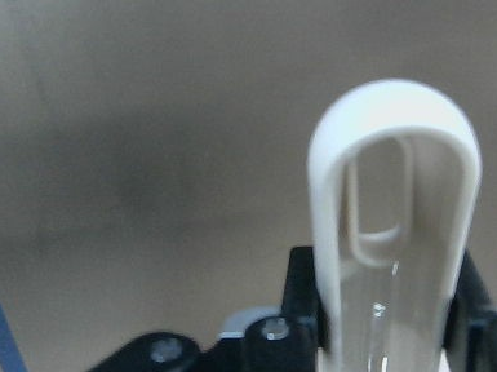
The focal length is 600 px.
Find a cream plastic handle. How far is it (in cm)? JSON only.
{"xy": [386, 280], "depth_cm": 15.5}
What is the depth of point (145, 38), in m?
0.205
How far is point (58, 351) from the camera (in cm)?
23.9
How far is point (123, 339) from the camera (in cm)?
23.9
